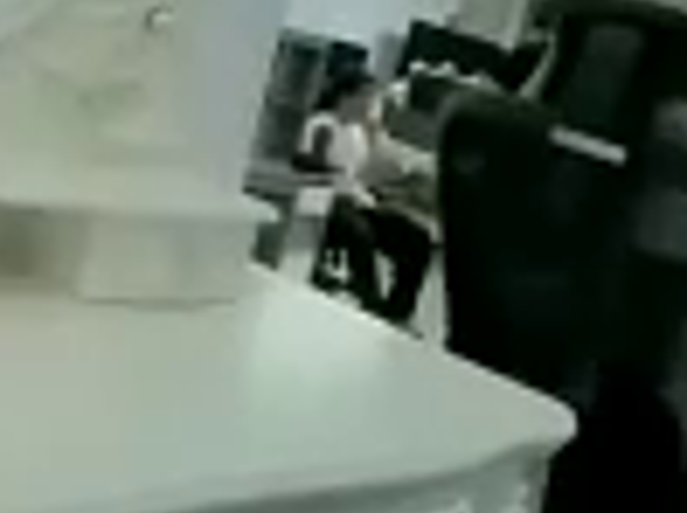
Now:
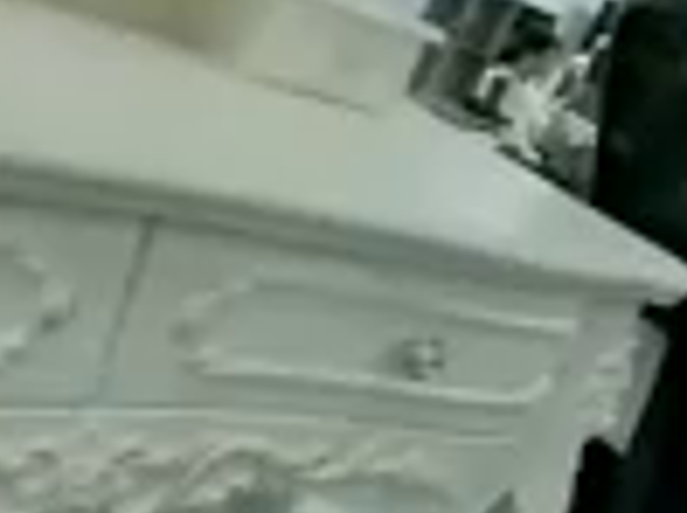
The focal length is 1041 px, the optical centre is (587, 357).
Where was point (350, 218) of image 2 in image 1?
[238, 498]
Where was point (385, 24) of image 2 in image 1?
[216, 215]
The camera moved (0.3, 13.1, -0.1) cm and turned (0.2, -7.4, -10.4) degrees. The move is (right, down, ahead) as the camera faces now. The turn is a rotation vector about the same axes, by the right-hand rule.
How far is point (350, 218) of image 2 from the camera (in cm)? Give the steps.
In image 1: (238, 498)
Lens distortion: too large to triangulate
Depth ≈ 58.6 cm
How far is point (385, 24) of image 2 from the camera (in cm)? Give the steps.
In image 1: (216, 215)
Lens distortion: too large to triangulate
Depth ≈ 87.3 cm
